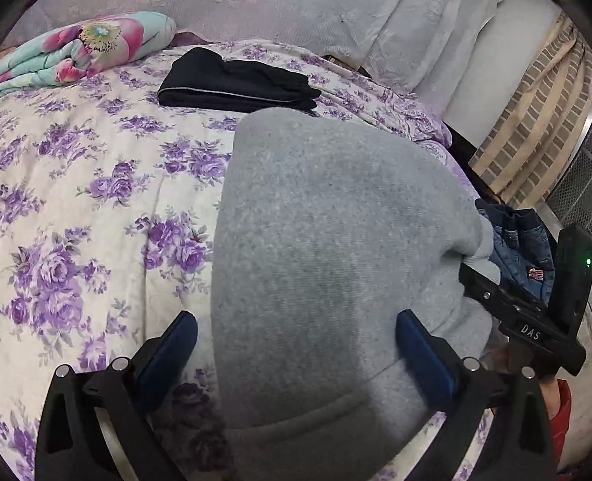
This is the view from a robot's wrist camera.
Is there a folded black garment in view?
yes
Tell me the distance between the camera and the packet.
This image doesn't seem to have a packet in it.
